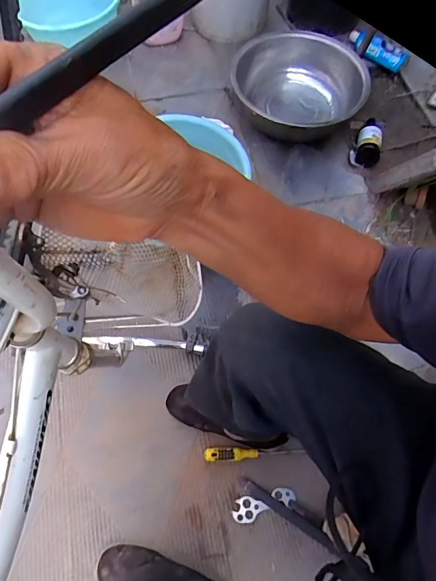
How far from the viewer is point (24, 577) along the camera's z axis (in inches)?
28.30

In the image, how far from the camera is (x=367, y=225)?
0.997 m

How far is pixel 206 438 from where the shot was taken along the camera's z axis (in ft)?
2.666

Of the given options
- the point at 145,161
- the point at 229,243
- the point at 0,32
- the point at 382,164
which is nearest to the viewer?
the point at 145,161

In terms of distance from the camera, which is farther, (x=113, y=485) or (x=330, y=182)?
(x=330, y=182)

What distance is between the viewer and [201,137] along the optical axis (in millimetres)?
1040

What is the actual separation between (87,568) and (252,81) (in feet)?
4.288

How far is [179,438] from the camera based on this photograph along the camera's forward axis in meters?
0.826

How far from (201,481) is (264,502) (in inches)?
5.20

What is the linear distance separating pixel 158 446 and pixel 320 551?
1.204 feet

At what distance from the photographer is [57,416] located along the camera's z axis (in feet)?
2.700

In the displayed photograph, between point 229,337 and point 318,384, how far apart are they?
0.335 feet

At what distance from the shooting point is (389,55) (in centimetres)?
110.8

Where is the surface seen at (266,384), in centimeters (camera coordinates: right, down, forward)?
(5.0, 9.9, 40.6)

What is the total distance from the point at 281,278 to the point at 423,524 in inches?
10.78

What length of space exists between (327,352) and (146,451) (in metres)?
0.572

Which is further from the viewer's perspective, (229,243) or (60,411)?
(60,411)

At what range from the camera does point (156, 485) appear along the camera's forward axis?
79.9 centimetres

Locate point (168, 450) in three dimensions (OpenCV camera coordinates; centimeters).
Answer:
(-10.4, 33.6, 82.0)

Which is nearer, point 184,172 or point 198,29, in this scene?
point 184,172

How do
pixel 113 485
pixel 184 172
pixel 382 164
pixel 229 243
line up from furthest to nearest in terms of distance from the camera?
pixel 382 164 > pixel 113 485 > pixel 229 243 > pixel 184 172

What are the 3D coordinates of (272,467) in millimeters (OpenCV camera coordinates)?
(109, 355, 781)

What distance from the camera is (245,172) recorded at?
1134 mm
